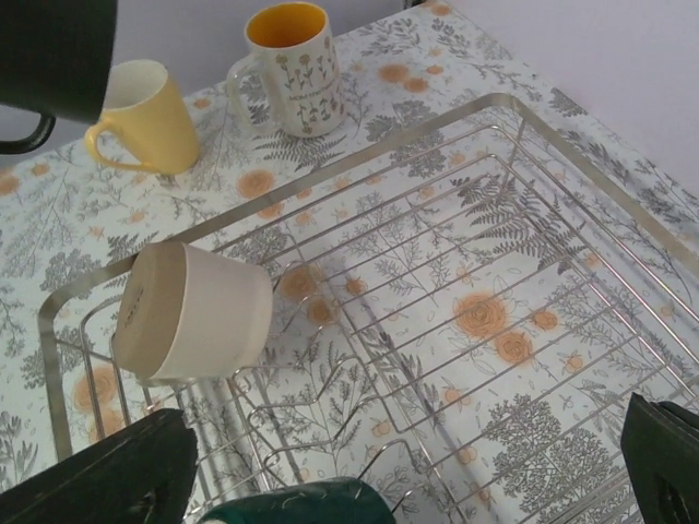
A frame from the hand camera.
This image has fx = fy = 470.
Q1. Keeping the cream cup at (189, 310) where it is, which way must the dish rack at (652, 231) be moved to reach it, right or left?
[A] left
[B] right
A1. [A]

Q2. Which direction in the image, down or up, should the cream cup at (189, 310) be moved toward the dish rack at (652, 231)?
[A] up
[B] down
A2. [A]

